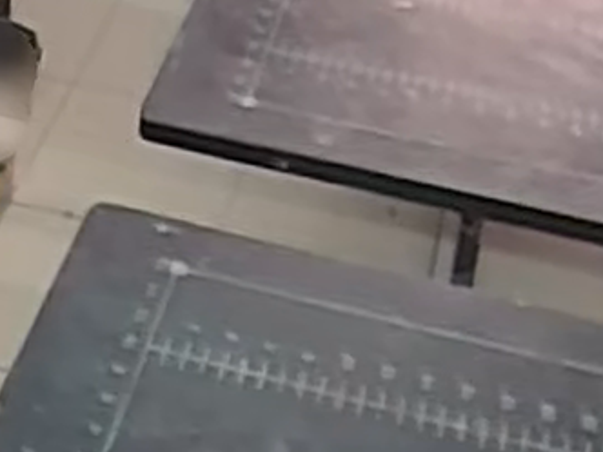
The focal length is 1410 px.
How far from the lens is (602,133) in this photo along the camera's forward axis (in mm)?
852

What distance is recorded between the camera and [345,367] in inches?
27.91

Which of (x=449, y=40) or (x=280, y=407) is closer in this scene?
(x=280, y=407)

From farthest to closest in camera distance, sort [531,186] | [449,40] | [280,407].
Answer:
[449,40] → [531,186] → [280,407]

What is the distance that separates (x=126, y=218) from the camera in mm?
770

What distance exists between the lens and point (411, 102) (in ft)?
2.834

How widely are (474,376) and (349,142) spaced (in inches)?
7.07

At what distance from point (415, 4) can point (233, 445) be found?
0.373 metres

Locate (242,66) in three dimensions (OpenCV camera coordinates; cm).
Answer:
(-3.7, -10.0, 88.5)

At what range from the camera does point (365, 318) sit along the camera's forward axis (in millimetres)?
736

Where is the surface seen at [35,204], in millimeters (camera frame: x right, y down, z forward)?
(-361, -29, 1901)

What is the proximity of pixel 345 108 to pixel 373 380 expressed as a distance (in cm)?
20.7

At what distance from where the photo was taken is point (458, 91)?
87.3cm

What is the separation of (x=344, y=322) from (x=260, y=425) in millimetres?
84

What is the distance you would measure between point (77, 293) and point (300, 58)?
0.806 ft

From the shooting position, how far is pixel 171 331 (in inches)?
28.24

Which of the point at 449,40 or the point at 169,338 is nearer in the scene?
the point at 169,338

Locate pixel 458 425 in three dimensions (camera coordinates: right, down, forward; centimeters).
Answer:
(7.5, 9.6, 69.4)

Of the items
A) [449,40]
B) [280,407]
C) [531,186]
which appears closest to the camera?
[280,407]

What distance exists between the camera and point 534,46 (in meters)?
0.909

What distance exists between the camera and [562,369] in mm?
722

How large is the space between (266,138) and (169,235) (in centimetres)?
11.1
